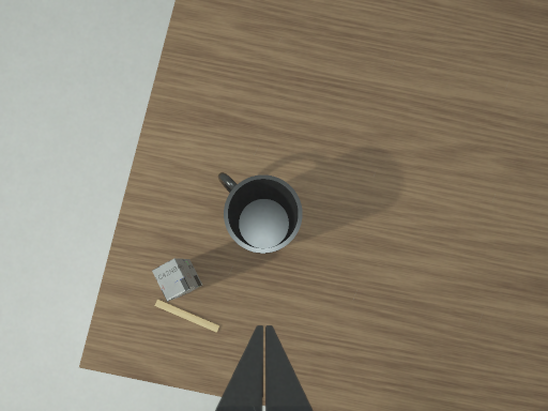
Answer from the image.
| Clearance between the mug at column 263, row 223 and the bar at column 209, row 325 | 0.11 m |
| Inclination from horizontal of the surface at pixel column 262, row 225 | 0 deg |
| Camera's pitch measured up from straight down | 9 deg |
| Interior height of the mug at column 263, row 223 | 0.11 m |
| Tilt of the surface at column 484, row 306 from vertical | 90 deg |
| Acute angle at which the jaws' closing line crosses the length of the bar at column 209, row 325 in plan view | 22 deg |
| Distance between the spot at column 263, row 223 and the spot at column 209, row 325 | 0.15 m |
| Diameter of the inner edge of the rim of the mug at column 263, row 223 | 0.08 m |
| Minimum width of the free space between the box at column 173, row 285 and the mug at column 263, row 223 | 0.07 m |
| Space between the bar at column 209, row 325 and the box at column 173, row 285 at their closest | 0.02 m |
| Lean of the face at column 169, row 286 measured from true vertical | 90 deg |
